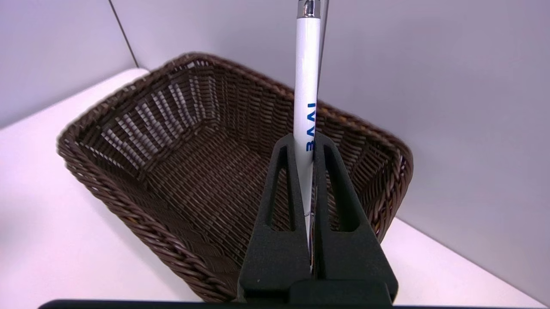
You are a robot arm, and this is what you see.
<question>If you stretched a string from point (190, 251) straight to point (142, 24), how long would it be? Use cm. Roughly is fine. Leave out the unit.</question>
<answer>40</answer>
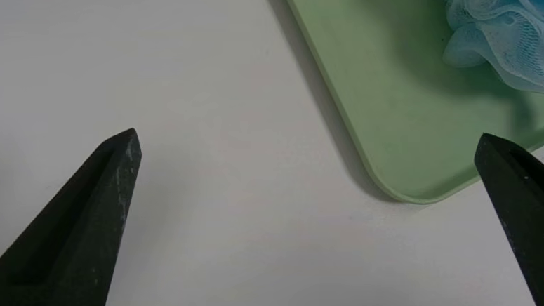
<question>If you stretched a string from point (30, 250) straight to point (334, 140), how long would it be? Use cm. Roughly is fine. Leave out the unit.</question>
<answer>20</answer>
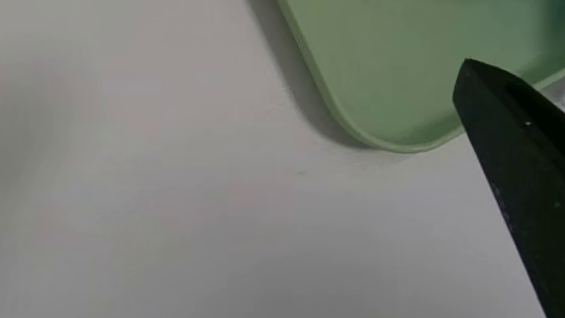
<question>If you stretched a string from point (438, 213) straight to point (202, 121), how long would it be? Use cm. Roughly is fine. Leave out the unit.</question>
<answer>10</answer>
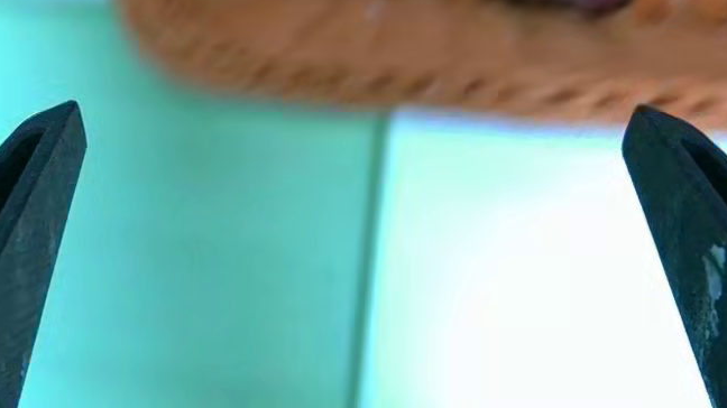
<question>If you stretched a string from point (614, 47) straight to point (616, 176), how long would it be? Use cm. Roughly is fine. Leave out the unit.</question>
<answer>7</answer>
